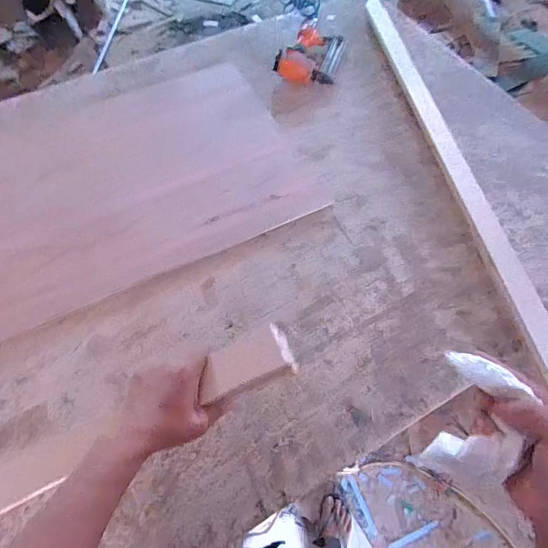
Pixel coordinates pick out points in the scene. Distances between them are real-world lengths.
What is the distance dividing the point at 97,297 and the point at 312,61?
822 mm

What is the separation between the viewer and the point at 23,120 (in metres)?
0.978

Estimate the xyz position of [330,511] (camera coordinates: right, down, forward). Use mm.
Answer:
(184, 769, 1198)

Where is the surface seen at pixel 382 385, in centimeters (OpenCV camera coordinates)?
(19.2, 19.7, 65.2)

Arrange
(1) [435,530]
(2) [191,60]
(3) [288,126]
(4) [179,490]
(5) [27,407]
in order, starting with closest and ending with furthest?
(4) [179,490] < (5) [27,407] < (3) [288,126] < (2) [191,60] < (1) [435,530]

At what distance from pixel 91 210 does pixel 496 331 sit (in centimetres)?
86.0

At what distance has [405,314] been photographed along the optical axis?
712mm

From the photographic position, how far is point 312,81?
102.1 cm

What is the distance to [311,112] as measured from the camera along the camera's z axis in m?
0.984

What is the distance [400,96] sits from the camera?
0.990 m

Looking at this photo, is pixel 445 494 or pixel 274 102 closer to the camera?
pixel 274 102

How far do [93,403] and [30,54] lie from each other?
98.38 inches

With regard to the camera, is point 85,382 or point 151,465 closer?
point 151,465

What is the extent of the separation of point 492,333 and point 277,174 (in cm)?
55.8

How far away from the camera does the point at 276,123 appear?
96.8 cm

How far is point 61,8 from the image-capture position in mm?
2146

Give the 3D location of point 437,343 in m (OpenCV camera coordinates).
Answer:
(0.304, 0.130, 0.688)

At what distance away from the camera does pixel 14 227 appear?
0.782m

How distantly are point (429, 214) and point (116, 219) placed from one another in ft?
2.266

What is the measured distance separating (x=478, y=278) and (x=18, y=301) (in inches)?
35.53

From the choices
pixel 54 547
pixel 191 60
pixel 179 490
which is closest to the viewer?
pixel 54 547

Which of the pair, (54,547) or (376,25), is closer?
(54,547)

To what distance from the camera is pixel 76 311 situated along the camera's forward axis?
70.1 centimetres
